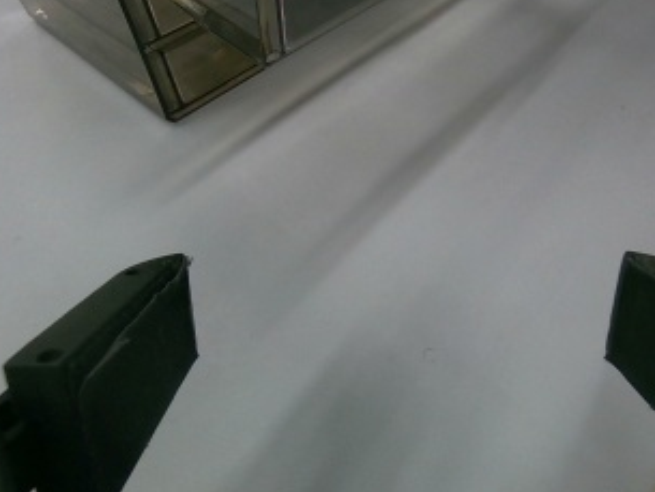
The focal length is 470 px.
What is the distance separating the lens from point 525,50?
0.800 feet

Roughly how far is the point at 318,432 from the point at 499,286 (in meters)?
0.082

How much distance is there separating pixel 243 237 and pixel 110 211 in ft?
0.185

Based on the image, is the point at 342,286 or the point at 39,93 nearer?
the point at 342,286

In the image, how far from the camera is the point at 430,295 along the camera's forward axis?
167mm

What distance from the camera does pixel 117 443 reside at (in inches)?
2.83

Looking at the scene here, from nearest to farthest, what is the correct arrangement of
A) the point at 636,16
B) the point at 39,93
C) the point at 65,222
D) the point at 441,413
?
the point at 441,413 < the point at 65,222 < the point at 39,93 < the point at 636,16

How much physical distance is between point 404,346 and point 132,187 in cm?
12.9

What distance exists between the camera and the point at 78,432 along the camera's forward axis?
0.064m

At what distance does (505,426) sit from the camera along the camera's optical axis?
14.1cm

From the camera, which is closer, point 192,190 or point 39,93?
point 192,190

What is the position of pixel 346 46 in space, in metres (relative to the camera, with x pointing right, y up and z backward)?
(0.011, 0.107, -0.249)

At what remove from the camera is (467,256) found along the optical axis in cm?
17.5

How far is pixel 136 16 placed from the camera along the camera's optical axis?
0.177 metres

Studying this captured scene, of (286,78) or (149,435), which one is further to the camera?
(286,78)

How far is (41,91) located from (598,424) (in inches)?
10.85

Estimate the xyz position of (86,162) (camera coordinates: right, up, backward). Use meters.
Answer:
(-0.104, 0.036, -0.207)

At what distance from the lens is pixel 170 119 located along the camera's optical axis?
217mm

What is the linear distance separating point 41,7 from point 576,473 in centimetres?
30.7

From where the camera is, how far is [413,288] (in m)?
0.168

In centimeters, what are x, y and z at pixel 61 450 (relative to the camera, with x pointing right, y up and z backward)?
(-3.6, -2.8, -6.5)

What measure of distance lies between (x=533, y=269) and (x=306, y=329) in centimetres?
8.7

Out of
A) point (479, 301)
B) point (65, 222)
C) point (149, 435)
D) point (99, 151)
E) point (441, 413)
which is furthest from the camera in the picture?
point (99, 151)
